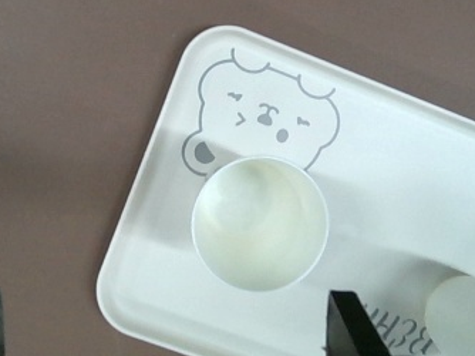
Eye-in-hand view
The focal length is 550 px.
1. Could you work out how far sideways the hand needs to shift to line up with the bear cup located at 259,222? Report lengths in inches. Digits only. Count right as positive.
2.0
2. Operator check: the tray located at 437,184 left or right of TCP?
right
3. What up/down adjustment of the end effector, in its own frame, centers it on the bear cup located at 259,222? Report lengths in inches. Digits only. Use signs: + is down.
1.4
